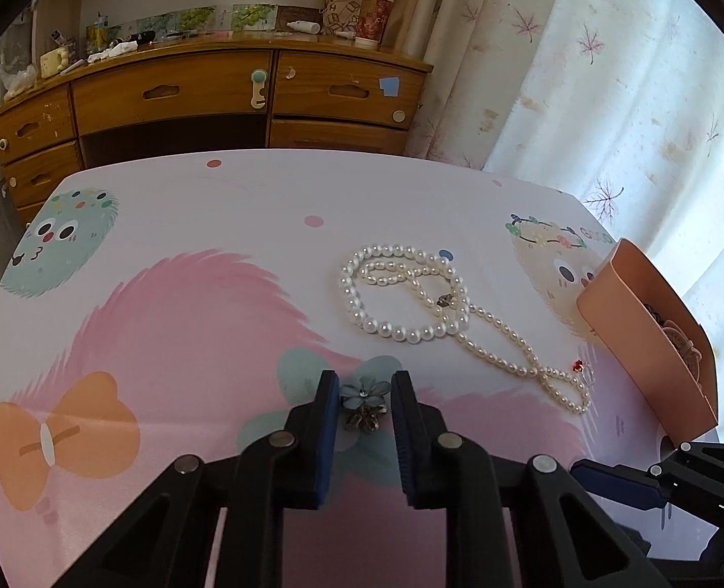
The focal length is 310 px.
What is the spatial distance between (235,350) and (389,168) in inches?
8.52

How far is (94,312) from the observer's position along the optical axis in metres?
0.12

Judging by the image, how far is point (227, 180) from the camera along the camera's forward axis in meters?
0.21

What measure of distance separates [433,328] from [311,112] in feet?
2.07

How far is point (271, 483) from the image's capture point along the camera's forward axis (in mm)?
61

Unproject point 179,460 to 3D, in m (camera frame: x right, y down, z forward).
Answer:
(-0.049, 0.044, 0.064)

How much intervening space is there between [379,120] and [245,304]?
661 millimetres

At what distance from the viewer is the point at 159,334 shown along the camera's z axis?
0.409 feet

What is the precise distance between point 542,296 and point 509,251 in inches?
1.85

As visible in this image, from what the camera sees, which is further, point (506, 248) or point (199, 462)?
point (506, 248)

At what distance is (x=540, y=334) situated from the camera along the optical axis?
179 mm

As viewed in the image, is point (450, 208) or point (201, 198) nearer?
point (201, 198)

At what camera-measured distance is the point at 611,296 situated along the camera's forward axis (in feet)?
0.58

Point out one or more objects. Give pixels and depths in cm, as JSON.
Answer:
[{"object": "flower brooch", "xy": [364, 405], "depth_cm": 12.5}]

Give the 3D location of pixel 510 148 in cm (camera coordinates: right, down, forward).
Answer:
(23.2, -23.0, 41.3)

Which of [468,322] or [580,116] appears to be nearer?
[468,322]

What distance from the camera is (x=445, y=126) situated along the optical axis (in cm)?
57.7

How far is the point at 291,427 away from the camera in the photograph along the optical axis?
0.286 ft
